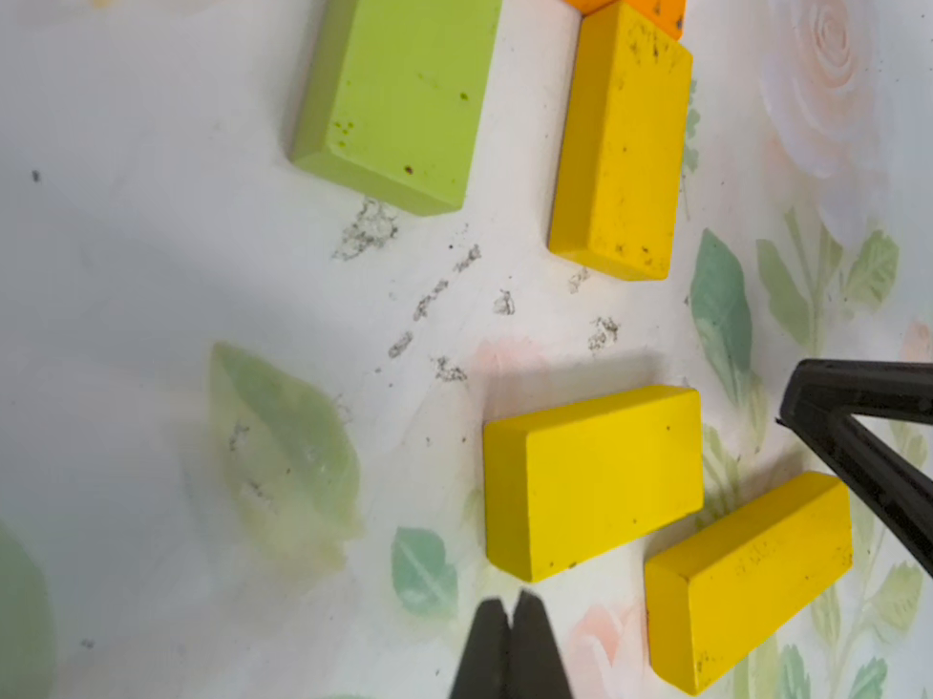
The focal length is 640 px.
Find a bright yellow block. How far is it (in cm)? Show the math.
Pixel: (628, 98)
Endpoints: (606, 273), (641, 15)
Size in the image = √((641 - 606)² + (273 - 15)²) = 260 px
True size ≈ 6.1 cm
Distance from the camera = focal length × true size / size in the image = 640 × 6.1 / 260 = 15.0 cm
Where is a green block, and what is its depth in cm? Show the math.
Pixel: (387, 131)
Endpoints: (329, 2), (493, 42)
Size in the image = √((493 - 329)² + (42 - 2)²) = 169 px
True size ≈ 3.2 cm
Distance from the camera = focal length × true size / size in the image = 640 × 3.2 / 169 = 12.1 cm
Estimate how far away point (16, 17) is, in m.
0.093
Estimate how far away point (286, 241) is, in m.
0.117
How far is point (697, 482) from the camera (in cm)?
17.2
